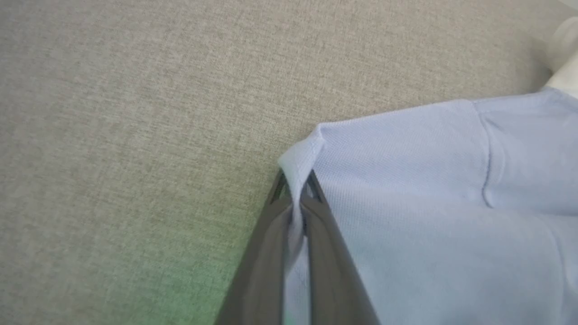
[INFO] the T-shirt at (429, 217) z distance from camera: 4.3 in
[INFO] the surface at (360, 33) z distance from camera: 5.3 in
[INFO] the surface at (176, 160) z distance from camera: 4.0 in
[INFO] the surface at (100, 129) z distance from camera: 4.0 in
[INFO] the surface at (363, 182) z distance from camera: 4.4 in
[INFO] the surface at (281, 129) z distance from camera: 4.3 in
